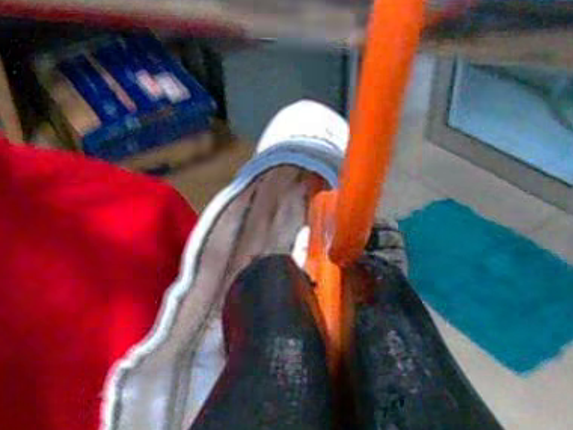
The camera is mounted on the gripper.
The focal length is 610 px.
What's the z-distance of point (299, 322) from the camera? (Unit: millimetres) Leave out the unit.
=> 73
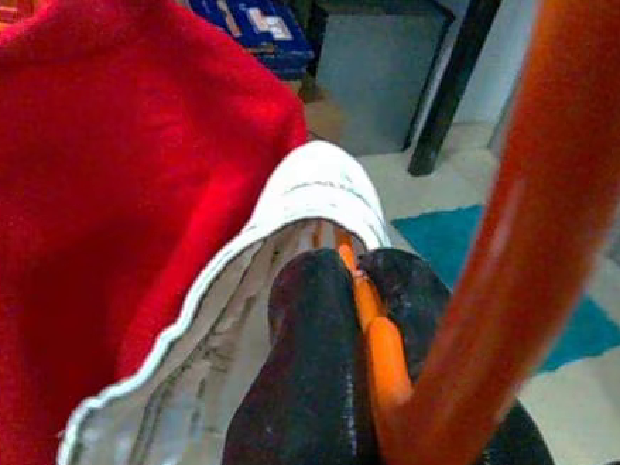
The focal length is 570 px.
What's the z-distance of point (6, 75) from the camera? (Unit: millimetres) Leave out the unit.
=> 234
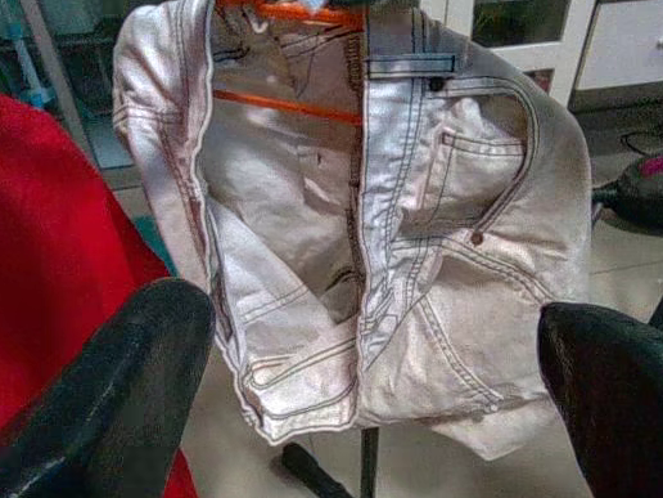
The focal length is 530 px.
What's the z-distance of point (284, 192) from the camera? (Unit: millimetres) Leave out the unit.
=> 408
